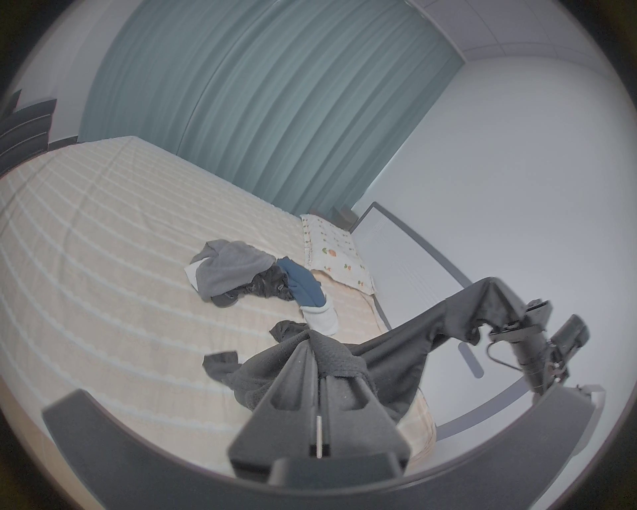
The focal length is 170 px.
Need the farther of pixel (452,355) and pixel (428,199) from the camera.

pixel (428,199)

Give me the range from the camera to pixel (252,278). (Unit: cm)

47.6

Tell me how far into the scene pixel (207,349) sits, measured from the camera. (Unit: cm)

31.0

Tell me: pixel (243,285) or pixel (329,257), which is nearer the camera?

pixel (243,285)

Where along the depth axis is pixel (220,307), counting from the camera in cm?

41.2

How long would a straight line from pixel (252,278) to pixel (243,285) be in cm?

3.5

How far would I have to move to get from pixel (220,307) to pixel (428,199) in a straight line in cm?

118.9

